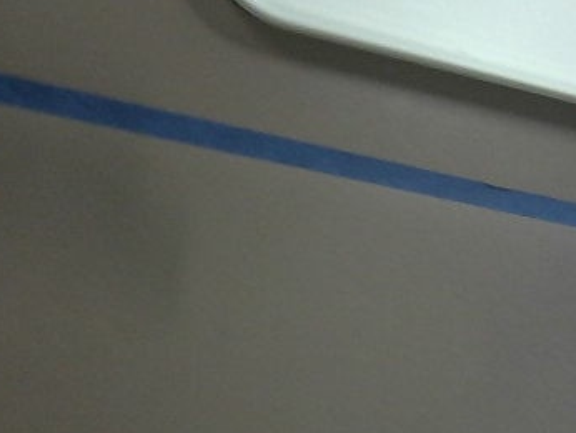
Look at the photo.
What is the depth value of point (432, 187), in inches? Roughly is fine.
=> 12 in.
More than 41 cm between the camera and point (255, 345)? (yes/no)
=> No.
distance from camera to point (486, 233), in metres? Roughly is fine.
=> 0.30 m.
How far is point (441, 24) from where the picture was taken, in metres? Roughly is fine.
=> 0.30 m.
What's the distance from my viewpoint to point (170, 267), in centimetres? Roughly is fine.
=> 27 cm.
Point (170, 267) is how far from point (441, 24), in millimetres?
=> 141 mm.
